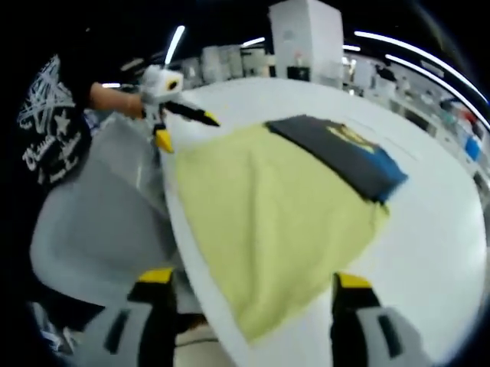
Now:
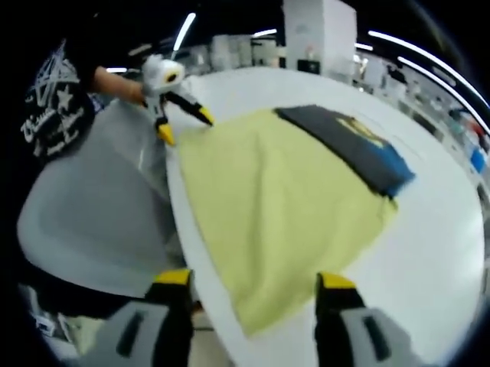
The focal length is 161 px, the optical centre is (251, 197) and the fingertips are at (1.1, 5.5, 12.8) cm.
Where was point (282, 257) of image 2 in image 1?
[276, 268]
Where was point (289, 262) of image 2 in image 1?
[283, 273]
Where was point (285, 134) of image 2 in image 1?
[276, 148]
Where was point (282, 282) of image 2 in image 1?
[278, 291]
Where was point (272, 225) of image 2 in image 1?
[266, 239]
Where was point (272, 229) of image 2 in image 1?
[267, 243]
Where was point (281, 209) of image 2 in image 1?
[274, 223]
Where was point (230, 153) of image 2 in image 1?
[223, 170]
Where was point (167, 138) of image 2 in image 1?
[165, 146]
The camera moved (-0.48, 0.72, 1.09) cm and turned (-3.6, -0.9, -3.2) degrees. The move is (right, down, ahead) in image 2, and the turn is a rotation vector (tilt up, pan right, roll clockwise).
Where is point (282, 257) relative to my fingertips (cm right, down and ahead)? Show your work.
Match in image 1: (276, 268)
Lens distortion: small
With the camera's turn undone = (276, 268) rotated by (3.6, 0.9, 3.2) degrees = (274, 258)
Shift in x = 274 - 282 = -8 px, too small to triangulate
Depth by eye ≈ 14.2 cm
Right of the camera ≈ 2.9 cm
Down from the camera ≈ 5.6 cm
Offset = (right, down, depth) - fingertips = (2.9, 5.6, 14.2) - (1.1, 5.5, 12.8) = (1.8, 0.1, 1.4) cm
Between the fingers? maybe
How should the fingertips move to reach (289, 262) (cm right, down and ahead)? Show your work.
Match in image 1: (283, 273)
Lens distortion: small
With the camera's turn undone = (283, 273) rotated by (3.6, 0.9, 3.2) degrees = (281, 263)
Shift in x = 281 - 289 = -8 px, too small to triangulate
Depth by eye ≈ 13.8 cm
Right of the camera ≈ 3.5 cm
Down from the camera ≈ 6.0 cm
Offset = (right, down, depth) - fingertips = (3.5, 6.0, 13.8) - (1.1, 5.5, 12.8) = (2.4, 0.5, 1.0) cm
Between the fingers? maybe
